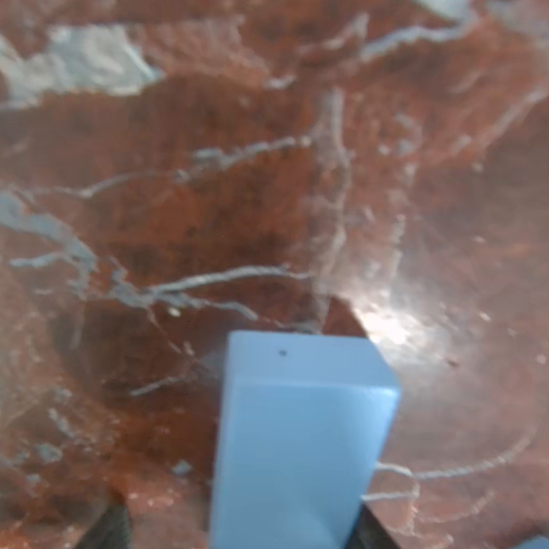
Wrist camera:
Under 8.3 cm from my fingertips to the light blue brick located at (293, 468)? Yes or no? yes
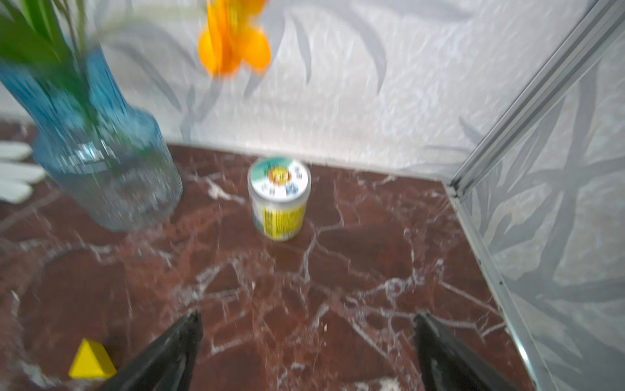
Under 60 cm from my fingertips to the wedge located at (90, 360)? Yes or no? yes
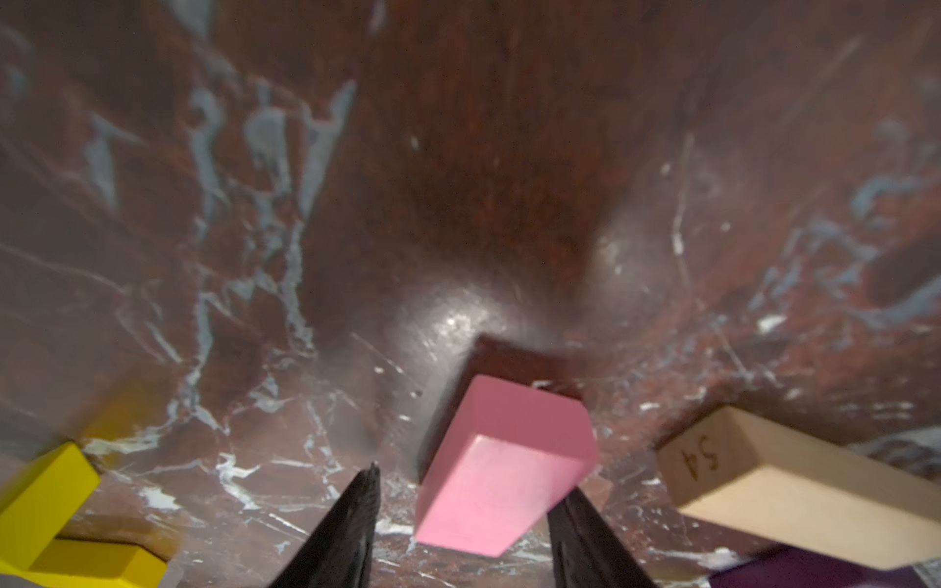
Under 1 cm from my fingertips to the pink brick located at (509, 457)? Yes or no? no
